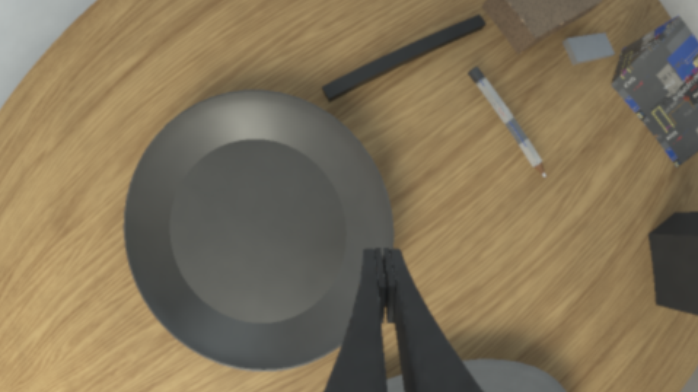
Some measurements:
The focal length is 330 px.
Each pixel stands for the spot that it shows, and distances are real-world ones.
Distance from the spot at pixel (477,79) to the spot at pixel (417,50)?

0.05 m

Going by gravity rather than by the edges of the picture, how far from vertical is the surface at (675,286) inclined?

0 deg

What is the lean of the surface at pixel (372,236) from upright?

53 deg

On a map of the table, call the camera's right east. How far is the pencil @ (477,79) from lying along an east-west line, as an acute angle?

55 deg

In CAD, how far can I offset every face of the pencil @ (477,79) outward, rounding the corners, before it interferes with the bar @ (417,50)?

0.03 m

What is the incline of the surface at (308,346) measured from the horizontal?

39 deg

